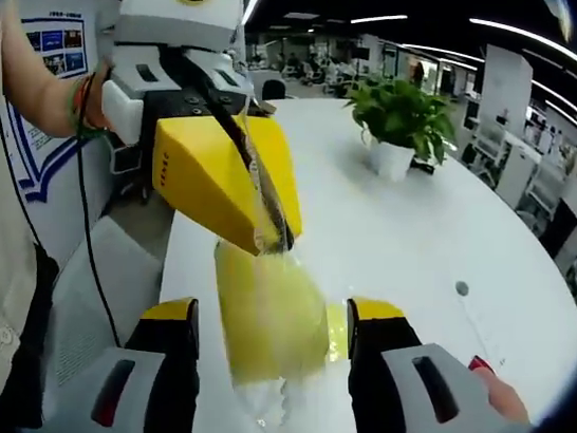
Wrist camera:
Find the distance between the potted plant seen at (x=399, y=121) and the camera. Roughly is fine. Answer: About 49 centimetres from the camera.
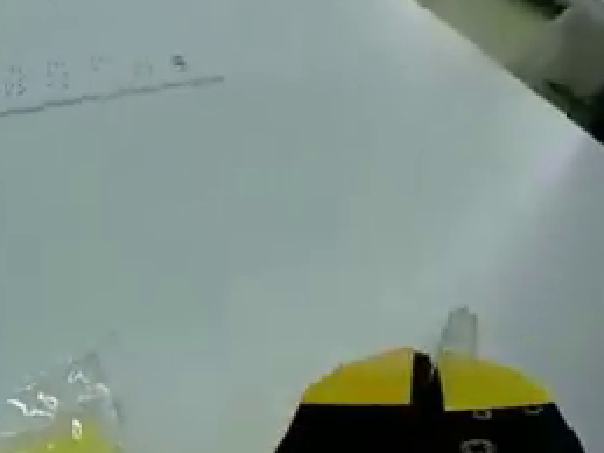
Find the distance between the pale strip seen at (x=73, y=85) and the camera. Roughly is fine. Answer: About 39 centimetres from the camera.
